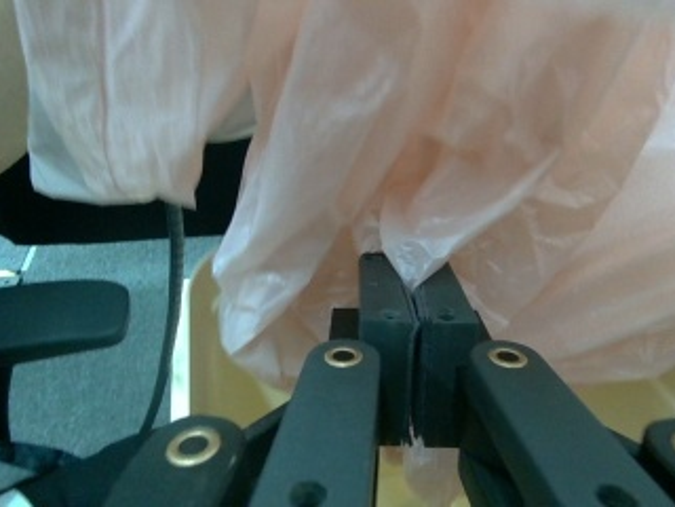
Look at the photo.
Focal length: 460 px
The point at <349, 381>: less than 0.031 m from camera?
nope
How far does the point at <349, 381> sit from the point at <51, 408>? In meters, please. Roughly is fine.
about 1.31 m
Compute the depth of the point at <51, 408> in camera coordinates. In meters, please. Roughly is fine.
about 1.12 m
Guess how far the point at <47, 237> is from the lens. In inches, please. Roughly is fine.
about 48 in
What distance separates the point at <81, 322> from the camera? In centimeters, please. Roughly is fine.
about 45 cm
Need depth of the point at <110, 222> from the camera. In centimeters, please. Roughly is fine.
about 125 cm
